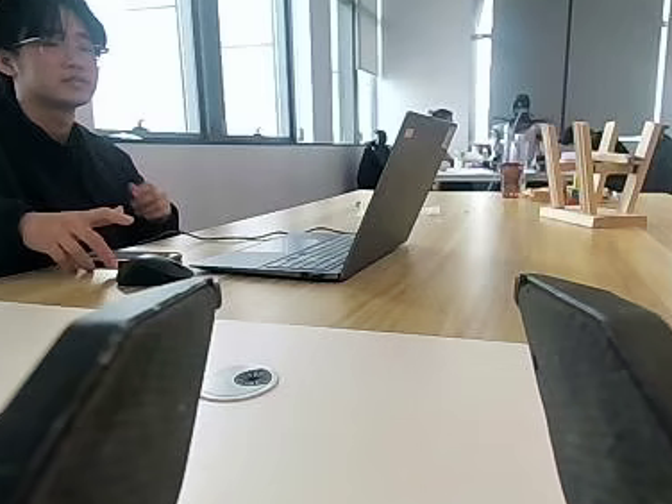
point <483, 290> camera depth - 0.69m
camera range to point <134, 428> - 0.07m
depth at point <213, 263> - 0.88m
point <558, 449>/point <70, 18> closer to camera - point <558, 449>
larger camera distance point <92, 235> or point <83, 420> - point <92, 235>
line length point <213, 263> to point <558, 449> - 0.83m
